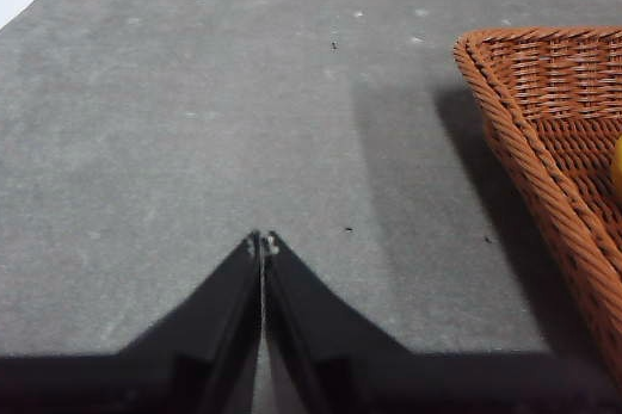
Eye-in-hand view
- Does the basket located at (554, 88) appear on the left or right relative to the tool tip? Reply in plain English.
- For alignment with the basket located at (554, 88), the direction of travel is right.
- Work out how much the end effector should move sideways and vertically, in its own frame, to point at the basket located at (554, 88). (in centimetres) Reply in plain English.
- The in-plane displacement from the gripper axis to the basket located at (554, 88) amounts to 19.6cm right and 2.4cm down.
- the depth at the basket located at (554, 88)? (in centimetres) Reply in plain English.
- Measured from the camera, the basket located at (554, 88) is 36.5cm away.
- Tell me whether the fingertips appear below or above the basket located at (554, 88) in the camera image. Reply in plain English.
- In the camera image, the fingertips are below the basket located at (554, 88).
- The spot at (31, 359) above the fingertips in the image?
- No.
